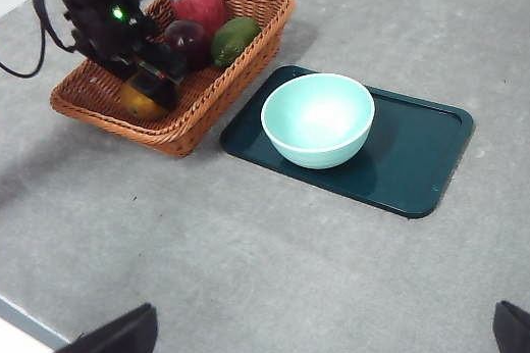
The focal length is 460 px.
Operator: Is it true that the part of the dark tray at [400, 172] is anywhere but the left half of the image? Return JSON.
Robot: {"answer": "yes"}
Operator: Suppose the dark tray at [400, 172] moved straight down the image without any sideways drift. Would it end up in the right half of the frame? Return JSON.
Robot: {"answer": "yes"}
